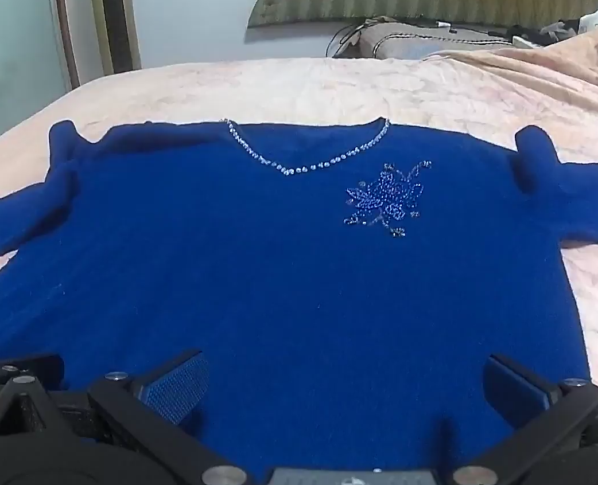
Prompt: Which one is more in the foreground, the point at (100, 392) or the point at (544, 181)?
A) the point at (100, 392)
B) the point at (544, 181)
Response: A

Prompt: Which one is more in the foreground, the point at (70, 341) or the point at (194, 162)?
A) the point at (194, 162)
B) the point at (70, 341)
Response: B

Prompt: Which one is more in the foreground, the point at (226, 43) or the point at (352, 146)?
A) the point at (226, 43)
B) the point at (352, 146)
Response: B

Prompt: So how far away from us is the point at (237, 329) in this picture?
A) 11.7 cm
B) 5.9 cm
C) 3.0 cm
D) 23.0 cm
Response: D

